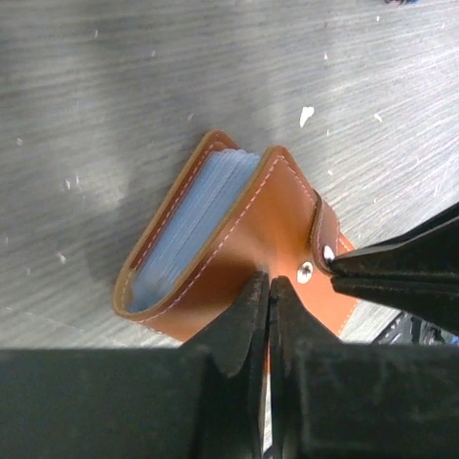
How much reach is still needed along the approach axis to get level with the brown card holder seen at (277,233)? 0.011 m
